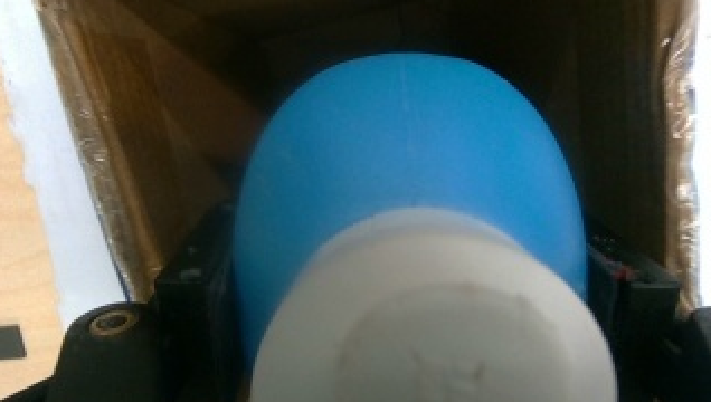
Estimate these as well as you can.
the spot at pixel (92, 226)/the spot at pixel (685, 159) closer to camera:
spot at pixel (685, 159)
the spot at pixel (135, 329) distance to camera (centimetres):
6.6
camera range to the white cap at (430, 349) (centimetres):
5.3
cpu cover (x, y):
cpu cover not visible
